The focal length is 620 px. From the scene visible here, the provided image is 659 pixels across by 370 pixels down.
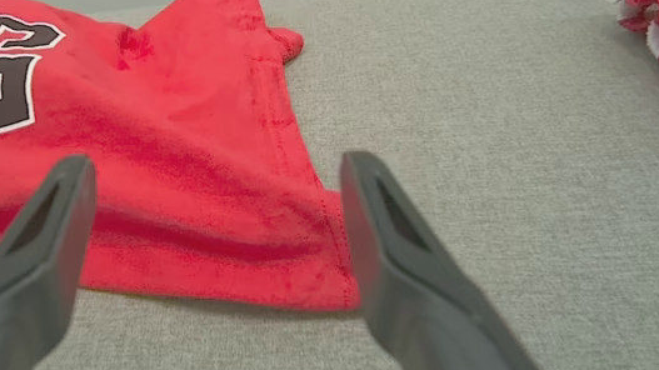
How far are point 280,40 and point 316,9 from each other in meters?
0.09

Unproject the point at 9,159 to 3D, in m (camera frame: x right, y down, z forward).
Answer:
(-0.149, -0.011, 0.268)

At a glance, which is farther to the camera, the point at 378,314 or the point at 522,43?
the point at 522,43

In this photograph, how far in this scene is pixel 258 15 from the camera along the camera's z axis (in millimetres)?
394

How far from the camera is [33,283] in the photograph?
0.247 ft

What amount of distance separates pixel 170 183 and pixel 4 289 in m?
0.18

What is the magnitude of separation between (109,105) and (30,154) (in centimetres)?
4.5

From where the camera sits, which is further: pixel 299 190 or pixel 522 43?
pixel 522 43

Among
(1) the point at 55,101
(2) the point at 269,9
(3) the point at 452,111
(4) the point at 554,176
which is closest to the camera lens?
(1) the point at 55,101

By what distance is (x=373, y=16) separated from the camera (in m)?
0.44

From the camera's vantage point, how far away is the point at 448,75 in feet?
1.19

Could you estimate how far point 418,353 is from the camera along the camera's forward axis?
0.08m

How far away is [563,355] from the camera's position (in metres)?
0.24

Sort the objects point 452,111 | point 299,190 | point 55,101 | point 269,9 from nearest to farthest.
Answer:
point 299,190 < point 55,101 < point 452,111 < point 269,9

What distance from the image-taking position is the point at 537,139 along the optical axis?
0.32 meters

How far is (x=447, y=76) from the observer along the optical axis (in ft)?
1.19

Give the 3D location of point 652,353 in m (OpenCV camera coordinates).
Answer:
(0.106, 0.056, 0.239)

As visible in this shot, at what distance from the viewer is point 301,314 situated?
0.802 ft

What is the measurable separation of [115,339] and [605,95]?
0.880ft

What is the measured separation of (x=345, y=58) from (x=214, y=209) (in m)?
0.18

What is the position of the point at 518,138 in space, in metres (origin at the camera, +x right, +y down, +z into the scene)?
(0.088, -0.023, 0.318)

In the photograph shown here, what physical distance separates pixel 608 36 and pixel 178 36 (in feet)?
0.84

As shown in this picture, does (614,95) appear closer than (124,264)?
No
